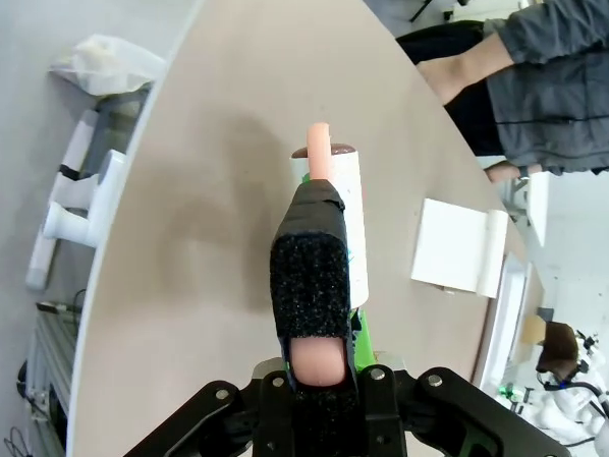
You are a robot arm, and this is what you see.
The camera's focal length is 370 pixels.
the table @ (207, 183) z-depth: 21.9 centimeters.
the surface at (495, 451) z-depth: 7.1 centimeters.
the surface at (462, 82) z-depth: 60.1 centimeters.
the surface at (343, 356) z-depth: 9.4 centimeters.
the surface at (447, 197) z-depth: 50.1 centimeters.
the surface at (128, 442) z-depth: 18.1 centimeters.
